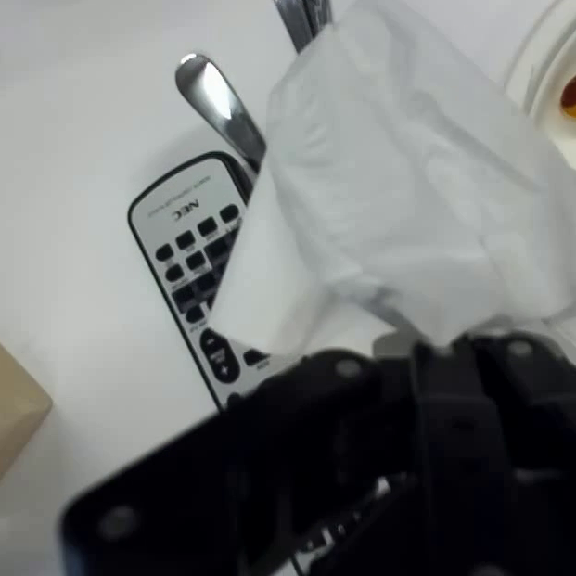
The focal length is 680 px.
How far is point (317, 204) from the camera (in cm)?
14.4
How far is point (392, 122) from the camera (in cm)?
14.3
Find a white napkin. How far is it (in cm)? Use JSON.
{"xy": [432, 231], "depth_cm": 14.0}
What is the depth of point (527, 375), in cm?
12.0
